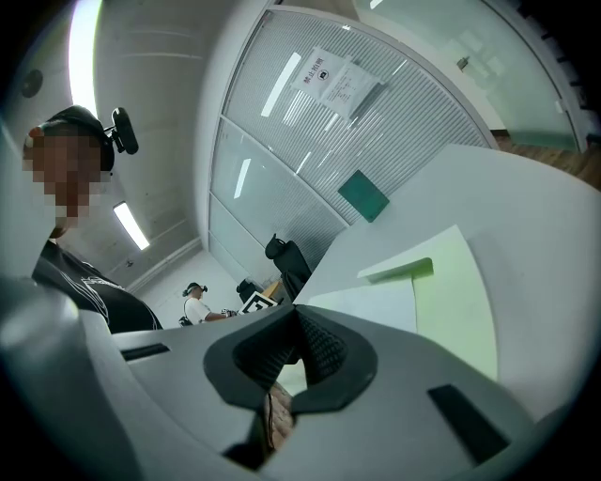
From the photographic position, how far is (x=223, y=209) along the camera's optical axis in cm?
202.2

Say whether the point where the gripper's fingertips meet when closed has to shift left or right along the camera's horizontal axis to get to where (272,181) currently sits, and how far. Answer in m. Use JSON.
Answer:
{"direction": "left", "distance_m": 0.230}

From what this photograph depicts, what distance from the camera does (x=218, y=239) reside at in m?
2.709

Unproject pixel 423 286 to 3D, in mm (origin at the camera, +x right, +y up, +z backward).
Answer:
(243, -94, -212)

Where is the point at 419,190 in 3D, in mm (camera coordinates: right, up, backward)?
(530, 205, -491)

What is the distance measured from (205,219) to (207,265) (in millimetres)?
1594

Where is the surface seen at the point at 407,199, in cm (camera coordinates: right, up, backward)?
(49.9, 17.2, -54.4)

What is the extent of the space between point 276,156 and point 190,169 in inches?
74.48

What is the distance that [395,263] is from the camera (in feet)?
0.827

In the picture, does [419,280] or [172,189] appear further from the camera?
[172,189]

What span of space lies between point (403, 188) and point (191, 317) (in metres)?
2.540

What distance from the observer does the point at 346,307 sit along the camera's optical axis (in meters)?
0.368

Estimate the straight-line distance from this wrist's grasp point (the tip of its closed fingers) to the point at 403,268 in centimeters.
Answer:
26.6

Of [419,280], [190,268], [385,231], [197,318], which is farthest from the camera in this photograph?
[190,268]

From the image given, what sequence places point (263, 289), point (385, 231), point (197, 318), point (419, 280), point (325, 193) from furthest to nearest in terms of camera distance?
1. point (263, 289)
2. point (197, 318)
3. point (325, 193)
4. point (385, 231)
5. point (419, 280)

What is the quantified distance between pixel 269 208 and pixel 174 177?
2632 mm

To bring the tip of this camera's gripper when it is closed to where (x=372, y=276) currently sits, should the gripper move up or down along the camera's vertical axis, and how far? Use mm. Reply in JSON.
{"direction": "down", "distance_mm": 43}

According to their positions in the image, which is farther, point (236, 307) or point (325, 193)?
point (236, 307)

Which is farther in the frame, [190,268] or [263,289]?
[190,268]

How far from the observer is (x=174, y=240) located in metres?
3.127

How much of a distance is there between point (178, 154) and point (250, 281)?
9.609 feet

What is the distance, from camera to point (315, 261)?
61.45 inches

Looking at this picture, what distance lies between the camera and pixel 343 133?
77.8 centimetres

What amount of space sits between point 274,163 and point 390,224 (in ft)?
3.425

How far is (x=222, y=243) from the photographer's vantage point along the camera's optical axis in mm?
2728

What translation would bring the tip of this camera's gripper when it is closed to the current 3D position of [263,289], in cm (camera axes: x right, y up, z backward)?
(-72.5, -106.5, -274.8)

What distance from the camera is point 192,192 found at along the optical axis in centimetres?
227.7
